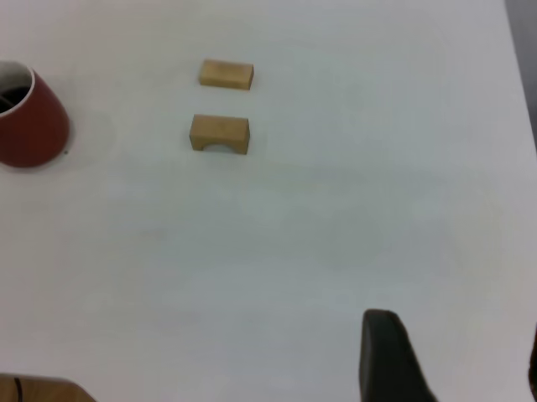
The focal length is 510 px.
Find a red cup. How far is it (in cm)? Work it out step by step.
Pixel: (34, 121)
Opposite edges: (34, 72), (34, 166)
Apparent size = 166 - 72 = 94 px
Physical size ≈ 9.9 cm
Distance = focal length · physical size / apparent size = 510 · 9.9 / 94 = 53.7 cm
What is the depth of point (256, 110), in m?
0.590
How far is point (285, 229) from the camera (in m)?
0.516
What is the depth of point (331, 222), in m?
0.520
